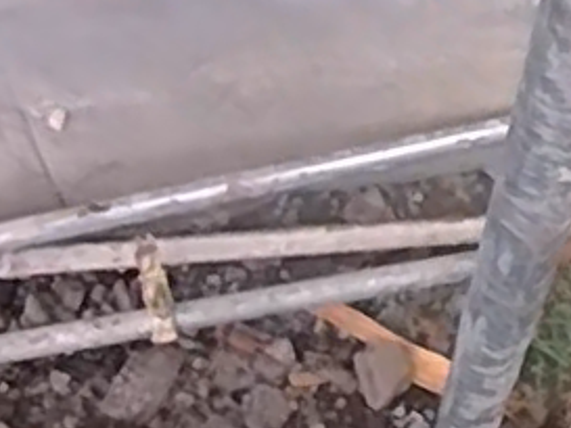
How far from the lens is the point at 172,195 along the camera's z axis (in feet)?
6.322

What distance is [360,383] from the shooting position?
202.0cm

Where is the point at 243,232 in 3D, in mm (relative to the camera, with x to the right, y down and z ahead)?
(-73, 33, 2065)

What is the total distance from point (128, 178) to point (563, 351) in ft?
2.685

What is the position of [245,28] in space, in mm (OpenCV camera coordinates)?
(-58, -273, 1760)

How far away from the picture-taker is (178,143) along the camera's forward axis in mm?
1970

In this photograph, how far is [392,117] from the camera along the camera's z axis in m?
1.956

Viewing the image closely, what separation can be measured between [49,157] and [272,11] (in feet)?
1.558

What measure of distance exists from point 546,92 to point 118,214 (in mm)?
1412

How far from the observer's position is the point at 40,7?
164.7 cm

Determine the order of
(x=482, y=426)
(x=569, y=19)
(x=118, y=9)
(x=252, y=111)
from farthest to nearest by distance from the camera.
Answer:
(x=252, y=111) → (x=118, y=9) → (x=482, y=426) → (x=569, y=19)

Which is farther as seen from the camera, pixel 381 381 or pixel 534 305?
pixel 381 381

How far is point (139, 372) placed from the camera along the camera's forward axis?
1.965 metres

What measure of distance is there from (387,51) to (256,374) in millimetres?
592

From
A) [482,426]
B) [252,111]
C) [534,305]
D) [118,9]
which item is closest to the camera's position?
[534,305]

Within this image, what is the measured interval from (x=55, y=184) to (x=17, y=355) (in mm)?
315

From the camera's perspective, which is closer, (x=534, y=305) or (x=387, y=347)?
(x=534, y=305)

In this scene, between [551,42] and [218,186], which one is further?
[218,186]

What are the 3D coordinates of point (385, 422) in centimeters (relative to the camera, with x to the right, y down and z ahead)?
(16.9, 35.2, 196.0)

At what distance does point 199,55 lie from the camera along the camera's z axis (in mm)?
1790

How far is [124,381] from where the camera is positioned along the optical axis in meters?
1.946

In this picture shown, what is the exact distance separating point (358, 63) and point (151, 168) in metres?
0.410

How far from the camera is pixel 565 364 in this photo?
2.041 meters
